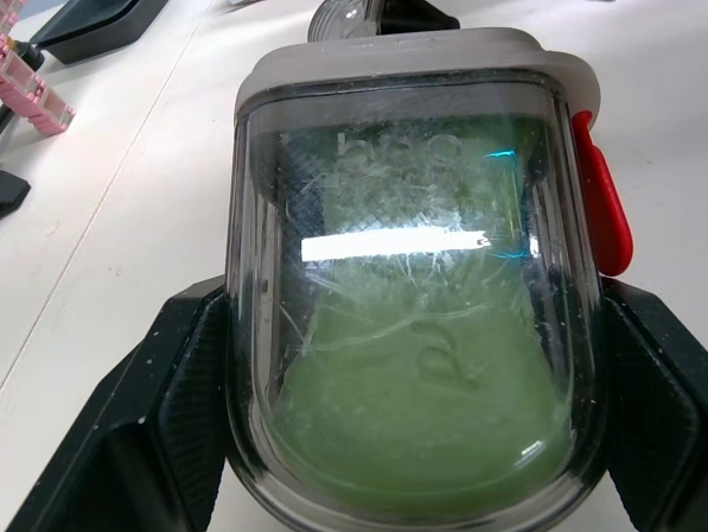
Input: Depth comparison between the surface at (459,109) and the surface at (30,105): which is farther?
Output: The surface at (30,105)
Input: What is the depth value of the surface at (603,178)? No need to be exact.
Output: About 8 cm
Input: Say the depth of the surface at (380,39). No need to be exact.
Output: About 8 cm
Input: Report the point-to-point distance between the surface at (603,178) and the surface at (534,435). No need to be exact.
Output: About 5 cm
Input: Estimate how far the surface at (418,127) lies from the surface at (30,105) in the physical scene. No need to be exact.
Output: About 35 cm
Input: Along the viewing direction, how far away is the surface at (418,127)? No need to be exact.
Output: About 8 cm
